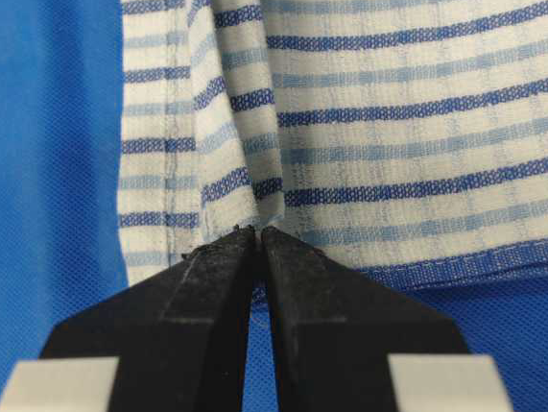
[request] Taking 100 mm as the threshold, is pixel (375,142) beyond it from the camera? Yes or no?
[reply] yes
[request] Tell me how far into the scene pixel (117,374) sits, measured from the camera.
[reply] 77 mm
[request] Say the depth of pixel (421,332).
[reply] 82 mm
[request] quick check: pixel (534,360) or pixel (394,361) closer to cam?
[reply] pixel (394,361)
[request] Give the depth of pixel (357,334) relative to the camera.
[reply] 83 mm
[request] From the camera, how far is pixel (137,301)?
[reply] 97 mm
